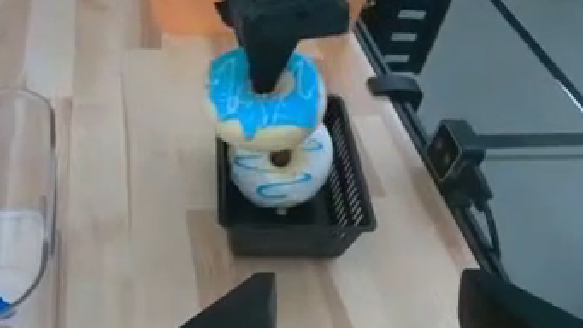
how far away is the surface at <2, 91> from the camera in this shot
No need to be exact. 21 in.
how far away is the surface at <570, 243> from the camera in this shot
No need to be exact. 65 in.
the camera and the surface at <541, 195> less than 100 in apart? Yes.
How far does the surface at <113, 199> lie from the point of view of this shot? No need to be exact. 18 in.
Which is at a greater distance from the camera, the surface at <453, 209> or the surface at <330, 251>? The surface at <453, 209>.
